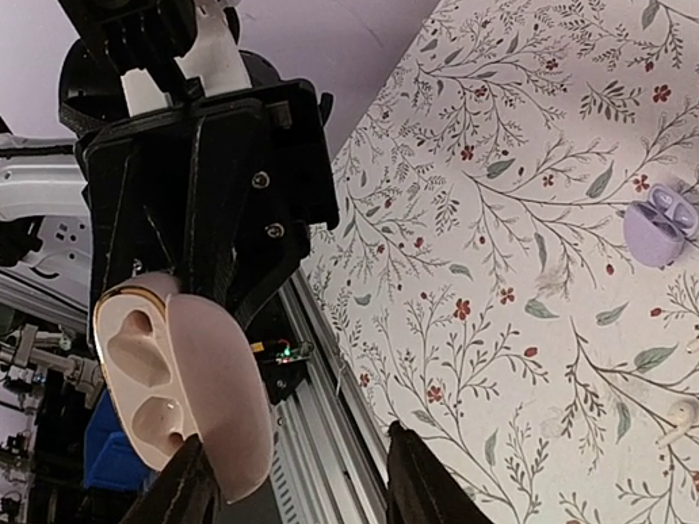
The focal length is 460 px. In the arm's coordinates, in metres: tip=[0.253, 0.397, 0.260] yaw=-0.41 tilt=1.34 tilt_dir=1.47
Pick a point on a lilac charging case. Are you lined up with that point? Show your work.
Lilac charging case: at (660, 224)
Spot straight below the gripper: (302, 454)
Gap right in the picture ≈ 0.083 m
Gap up in the picture ≈ 0.127 m
Picture right, in the arm's axes = (cos(yaw), sin(yaw)) = (cos(-0.41), sin(-0.41)) = (0.917, -0.399)
Picture up, in the arm's axes = (-sin(yaw), cos(yaw)) = (0.399, 0.917)
Move = gap right * picture right + gap up * picture up = 0.083 * (0.917, -0.399) + 0.127 * (0.399, 0.917) = (0.127, 0.083) m
New position = tip + move = (0.253, 0.397) + (0.127, 0.083) = (0.380, 0.480) m
Distance to move = sqrt(0.127^2 + 0.083^2) = 0.152 m
Lined up (within 0.02 m)? 0.152 >= 0.02, so no
